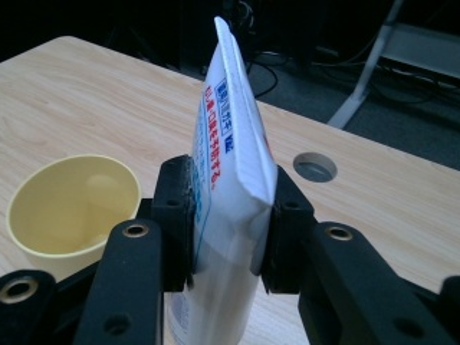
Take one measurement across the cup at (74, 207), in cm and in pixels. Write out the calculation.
Physical size ≈ 8.7 cm
Endpoints: (26, 255), (119, 163)
Apparent size = √((119 - 26)² + (255 - 163)²) = 131 px
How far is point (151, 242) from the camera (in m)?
0.07
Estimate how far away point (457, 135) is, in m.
1.37
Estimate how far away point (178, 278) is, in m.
0.08
